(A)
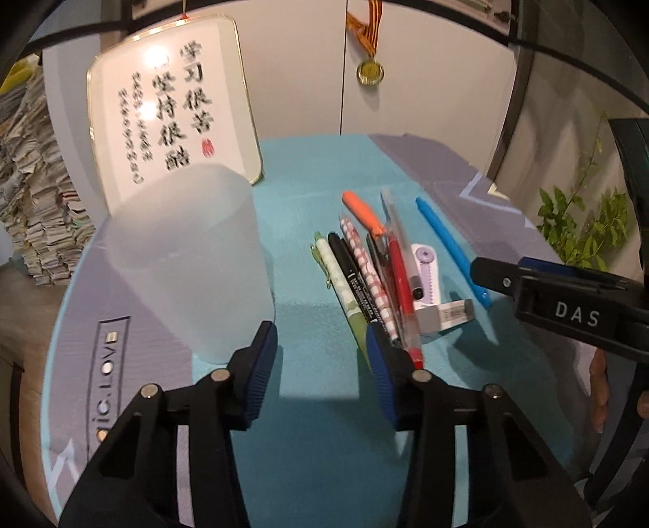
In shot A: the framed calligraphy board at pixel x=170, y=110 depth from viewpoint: 7.6 inches
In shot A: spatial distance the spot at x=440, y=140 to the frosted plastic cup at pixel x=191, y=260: 28.9 inches
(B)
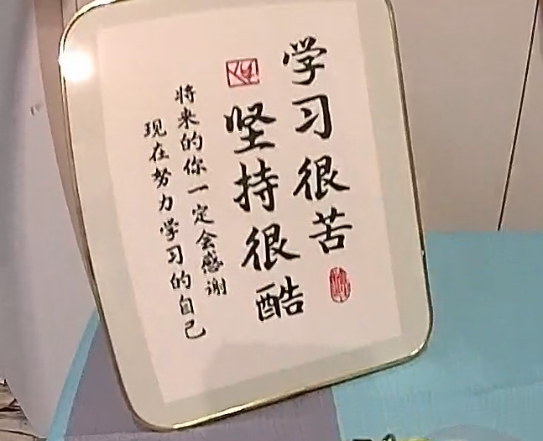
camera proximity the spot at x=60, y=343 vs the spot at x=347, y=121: the spot at x=347, y=121
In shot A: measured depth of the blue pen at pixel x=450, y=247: 8.1 inches
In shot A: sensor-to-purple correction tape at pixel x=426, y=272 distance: 6.9 inches
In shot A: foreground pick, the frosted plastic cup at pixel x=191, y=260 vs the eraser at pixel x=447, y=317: the frosted plastic cup
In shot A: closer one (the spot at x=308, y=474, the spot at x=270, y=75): the spot at x=308, y=474
